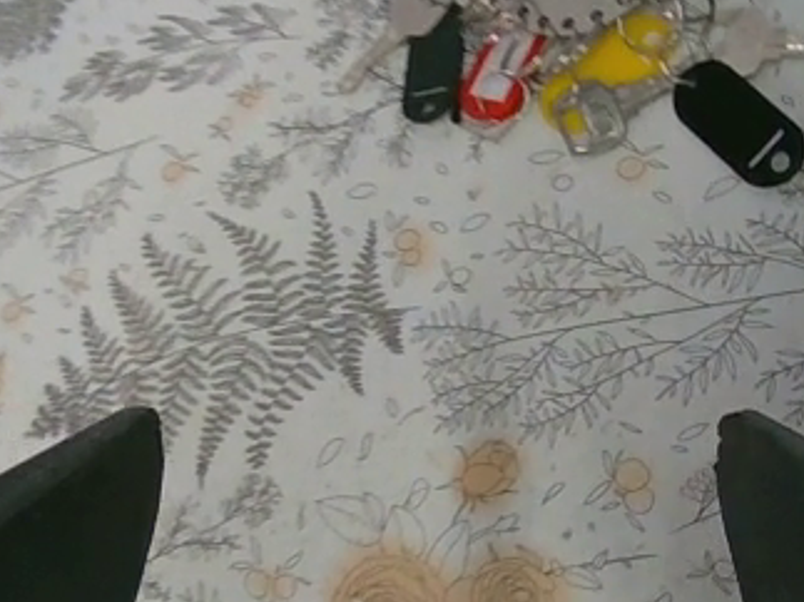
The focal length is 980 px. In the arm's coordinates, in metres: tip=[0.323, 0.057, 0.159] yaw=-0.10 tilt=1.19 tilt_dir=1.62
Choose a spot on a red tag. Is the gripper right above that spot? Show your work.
Red tag: at (496, 80)
Going straight down, the gripper lands at: (628, 514)
Gap right in the image ~ -0.035 m
Gap up in the image ~ 0.145 m
Image right, in the arm's axes = (cos(yaw), sin(yaw)) = (cos(-0.10), sin(-0.10)) = (0.995, -0.100)
Image up, in the arm's axes = (-sin(yaw), cos(yaw)) = (0.100, 0.995)
Move = gap right * image right + gap up * image up = -0.035 * (0.995, -0.100) + 0.145 * (0.100, 0.995) = (-0.020, 0.148) m
Target = tip + move = (0.323, 0.057) + (-0.020, 0.148) = (0.303, 0.205) m
Distance to move = sqrt((-0.020)**2 + 0.148**2) = 0.149 m
Lined up (within 0.02 m)? 0.149 >= 0.02, so no
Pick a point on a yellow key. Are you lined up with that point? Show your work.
Yellow key: at (628, 53)
Going straight down, the gripper lands at: (628, 514)
Gap right in the image ~ 0.010 m
Gap up in the image ~ 0.147 m
Image right, in the arm's axes = (cos(yaw), sin(yaw)) = (cos(-0.10), sin(-0.10)) = (0.995, -0.100)
Image up, in the arm's axes = (-sin(yaw), cos(yaw)) = (0.100, 0.995)
Move = gap right * image right + gap up * image up = 0.010 * (0.995, -0.100) + 0.147 * (0.100, 0.995) = (0.025, 0.145) m
Target = tip + move = (0.323, 0.057) + (0.025, 0.145) = (0.348, 0.202) m
Distance to move = sqrt(0.025**2 + 0.145**2) = 0.147 m
Lined up (within 0.02 m)? 0.147 >= 0.02, so no
